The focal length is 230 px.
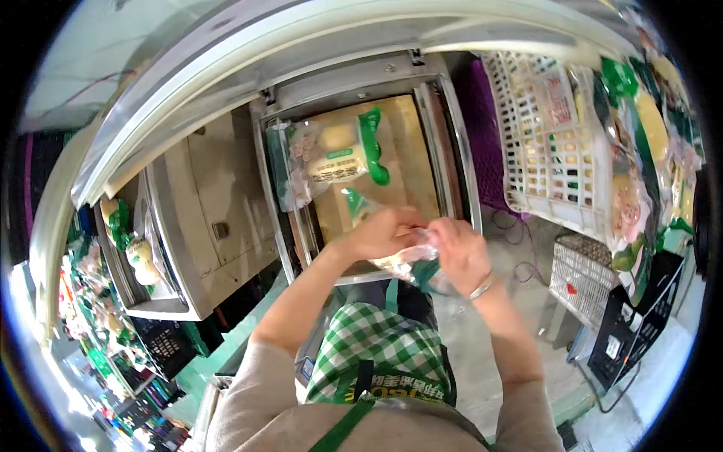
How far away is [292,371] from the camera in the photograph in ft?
0.918

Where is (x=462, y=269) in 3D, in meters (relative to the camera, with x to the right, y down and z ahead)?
(0.134, 0.058, 0.272)

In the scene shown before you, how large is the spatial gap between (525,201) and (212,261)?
63.7 cm

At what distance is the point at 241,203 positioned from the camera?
538 millimetres

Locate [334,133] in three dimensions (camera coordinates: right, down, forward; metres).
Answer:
(-0.052, -0.201, 0.486)

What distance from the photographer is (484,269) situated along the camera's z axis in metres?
0.272

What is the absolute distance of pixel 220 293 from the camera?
39.2 cm

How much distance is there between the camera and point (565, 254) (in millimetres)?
902

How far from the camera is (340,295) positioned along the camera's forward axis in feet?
3.795

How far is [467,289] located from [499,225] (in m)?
0.911

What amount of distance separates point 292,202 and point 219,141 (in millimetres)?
262

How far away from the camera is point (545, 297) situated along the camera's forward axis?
108.2 cm

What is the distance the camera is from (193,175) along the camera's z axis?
1.274 ft

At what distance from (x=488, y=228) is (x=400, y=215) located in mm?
855

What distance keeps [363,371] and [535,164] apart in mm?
519

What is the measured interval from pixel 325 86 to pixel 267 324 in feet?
1.456

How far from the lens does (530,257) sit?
103.5cm

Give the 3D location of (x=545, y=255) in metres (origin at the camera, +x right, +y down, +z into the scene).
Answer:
(1.114, 0.189, 1.042)
